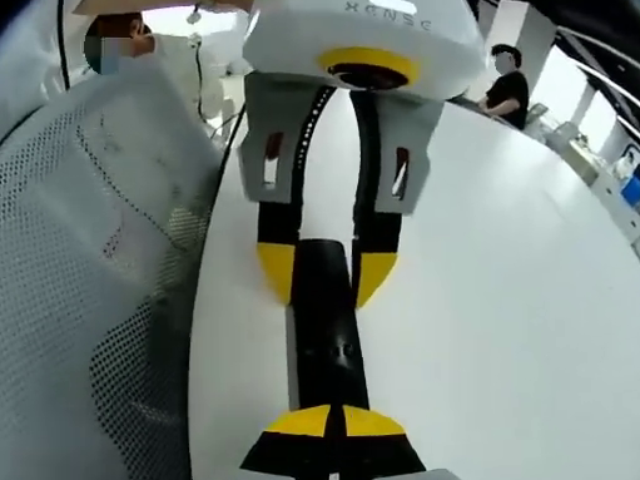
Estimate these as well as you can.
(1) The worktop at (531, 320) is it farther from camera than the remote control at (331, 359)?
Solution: yes
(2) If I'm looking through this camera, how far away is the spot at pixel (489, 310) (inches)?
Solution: 7.2 inches
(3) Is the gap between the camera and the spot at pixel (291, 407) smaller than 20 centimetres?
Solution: yes
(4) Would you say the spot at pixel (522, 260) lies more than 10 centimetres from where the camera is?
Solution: yes
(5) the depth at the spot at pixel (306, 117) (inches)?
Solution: 4.3 inches
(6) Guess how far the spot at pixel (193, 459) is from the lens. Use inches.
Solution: 3.7 inches
